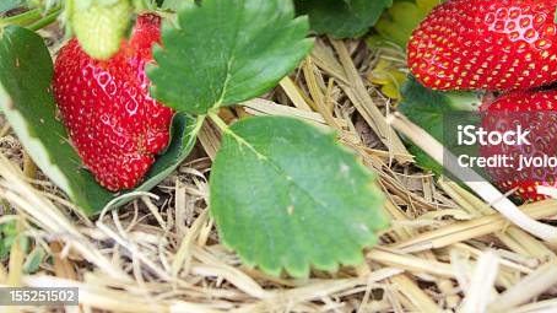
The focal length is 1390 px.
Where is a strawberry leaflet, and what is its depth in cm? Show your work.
Position in the image: (292, 197)
Endpoints: (217, 154), (373, 244)
Apparent size = √((373 - 217)² + (244 - 154)²) = 180 px
True size ≈ 3.8 cm
Distance = focal length · true size / apparent size = 1390 · 3.8 / 180 = 29.3 cm
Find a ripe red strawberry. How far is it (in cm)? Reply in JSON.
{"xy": [501, 32], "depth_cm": 32.0}
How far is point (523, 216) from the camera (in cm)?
30.4
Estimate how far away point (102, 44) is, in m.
0.279
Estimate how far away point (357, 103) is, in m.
0.360
